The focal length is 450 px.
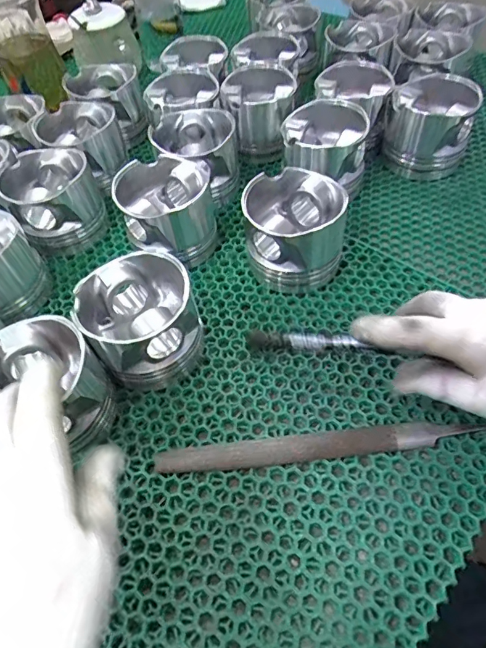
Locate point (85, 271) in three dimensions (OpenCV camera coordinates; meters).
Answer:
(-0.158, -0.053, 0.446)

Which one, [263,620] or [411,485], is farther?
[411,485]

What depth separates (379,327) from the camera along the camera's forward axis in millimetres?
284

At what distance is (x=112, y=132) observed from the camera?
0.486 metres

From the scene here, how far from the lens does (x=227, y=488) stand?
1.024ft

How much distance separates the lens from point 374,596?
0.269 m

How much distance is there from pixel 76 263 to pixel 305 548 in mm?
338

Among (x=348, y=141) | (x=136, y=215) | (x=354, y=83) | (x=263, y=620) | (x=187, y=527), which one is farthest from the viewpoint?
(x=354, y=83)

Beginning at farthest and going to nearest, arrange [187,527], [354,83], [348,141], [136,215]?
[354,83] > [348,141] > [136,215] > [187,527]

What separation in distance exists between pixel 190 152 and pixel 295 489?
328 millimetres

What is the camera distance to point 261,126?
0.508 m

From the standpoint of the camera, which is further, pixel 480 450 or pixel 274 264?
pixel 274 264

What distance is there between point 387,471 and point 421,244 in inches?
9.22

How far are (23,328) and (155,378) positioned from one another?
0.106 metres

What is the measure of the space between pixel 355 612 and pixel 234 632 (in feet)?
0.240

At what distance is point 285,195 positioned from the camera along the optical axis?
41.1cm

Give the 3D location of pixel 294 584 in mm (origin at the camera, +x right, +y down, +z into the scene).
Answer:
(32, 162, 276)

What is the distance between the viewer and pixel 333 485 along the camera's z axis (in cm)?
30.9

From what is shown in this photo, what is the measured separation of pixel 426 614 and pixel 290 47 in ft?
2.005

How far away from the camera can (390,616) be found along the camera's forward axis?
263 millimetres

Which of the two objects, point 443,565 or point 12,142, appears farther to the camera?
point 12,142

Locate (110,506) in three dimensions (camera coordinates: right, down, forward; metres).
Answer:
(-0.067, 0.092, 0.225)

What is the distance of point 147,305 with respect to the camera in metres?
0.360
